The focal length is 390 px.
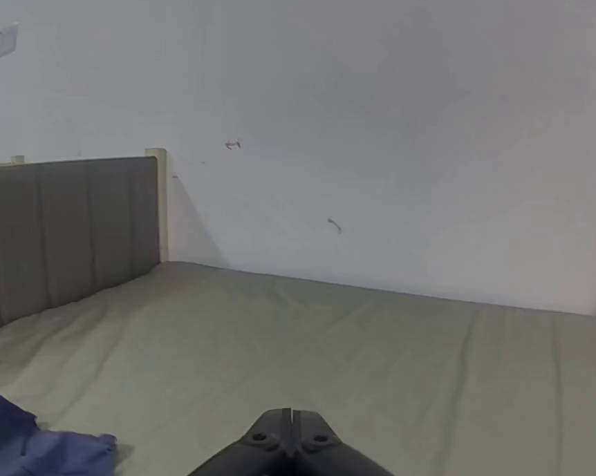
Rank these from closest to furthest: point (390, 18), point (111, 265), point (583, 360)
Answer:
1. point (583, 360)
2. point (390, 18)
3. point (111, 265)

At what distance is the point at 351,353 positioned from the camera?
71.5 cm

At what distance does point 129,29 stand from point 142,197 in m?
0.669

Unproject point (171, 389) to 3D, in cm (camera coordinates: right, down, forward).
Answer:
(-19.6, 23.6, 56.2)

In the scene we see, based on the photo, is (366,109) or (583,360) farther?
(366,109)

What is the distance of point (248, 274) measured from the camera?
1.189 m

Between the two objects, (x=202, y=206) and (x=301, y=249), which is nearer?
(x=301, y=249)

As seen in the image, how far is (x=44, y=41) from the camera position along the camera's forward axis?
4.592 ft

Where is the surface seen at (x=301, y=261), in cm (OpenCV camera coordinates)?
(1.2, 7.1, 118.8)

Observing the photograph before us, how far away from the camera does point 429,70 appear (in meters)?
0.965

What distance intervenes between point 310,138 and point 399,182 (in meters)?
0.281

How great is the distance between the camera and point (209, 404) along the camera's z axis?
53.3 cm

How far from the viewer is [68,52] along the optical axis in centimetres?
136.0

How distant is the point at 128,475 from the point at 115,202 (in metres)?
0.844

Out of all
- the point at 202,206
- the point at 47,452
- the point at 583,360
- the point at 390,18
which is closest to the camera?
the point at 47,452

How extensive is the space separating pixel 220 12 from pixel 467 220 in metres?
0.988

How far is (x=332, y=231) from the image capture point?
3.739 feet

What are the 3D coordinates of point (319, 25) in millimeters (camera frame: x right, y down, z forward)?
(66, -617, 1035)

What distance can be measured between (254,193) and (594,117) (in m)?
1.019

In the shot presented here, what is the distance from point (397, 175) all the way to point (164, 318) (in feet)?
2.309

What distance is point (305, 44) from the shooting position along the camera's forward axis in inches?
41.77

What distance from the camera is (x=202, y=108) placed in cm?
120.6

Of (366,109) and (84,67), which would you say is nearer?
(366,109)
